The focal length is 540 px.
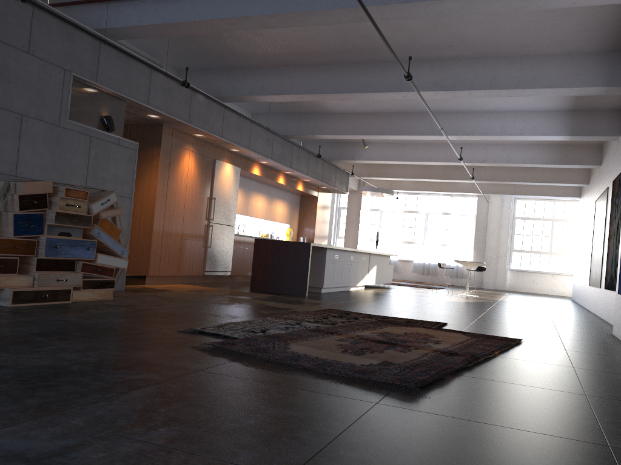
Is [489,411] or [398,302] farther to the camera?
[398,302]

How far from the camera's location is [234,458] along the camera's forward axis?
1.93 m

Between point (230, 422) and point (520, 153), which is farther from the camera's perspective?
point (520, 153)

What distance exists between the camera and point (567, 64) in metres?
7.74

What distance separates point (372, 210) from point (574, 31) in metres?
16.7

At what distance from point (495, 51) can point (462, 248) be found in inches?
580

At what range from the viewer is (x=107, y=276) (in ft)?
21.0

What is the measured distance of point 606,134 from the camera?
10.1 m

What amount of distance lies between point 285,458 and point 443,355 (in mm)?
2586

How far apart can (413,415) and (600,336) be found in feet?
18.2

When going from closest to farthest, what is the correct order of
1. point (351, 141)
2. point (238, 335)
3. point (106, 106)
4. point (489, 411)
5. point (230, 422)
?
point (230, 422) → point (489, 411) → point (238, 335) → point (106, 106) → point (351, 141)

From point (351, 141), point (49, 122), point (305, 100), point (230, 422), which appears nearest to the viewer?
point (230, 422)

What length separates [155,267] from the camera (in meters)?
9.08

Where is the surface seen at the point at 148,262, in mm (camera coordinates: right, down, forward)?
(-3084, 304, 8948)

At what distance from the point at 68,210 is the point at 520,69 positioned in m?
6.44

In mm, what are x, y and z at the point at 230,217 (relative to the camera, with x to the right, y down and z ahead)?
(-2120, -549, 11091)

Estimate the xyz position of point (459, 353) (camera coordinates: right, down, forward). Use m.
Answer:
(1.04, 0.91, 4.45)

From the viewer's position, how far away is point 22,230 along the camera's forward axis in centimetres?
536

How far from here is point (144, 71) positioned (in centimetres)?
779

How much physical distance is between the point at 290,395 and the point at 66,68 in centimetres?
558

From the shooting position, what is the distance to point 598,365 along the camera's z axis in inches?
187

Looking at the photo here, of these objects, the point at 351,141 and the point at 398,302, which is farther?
the point at 351,141

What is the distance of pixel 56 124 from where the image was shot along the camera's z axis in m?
6.44
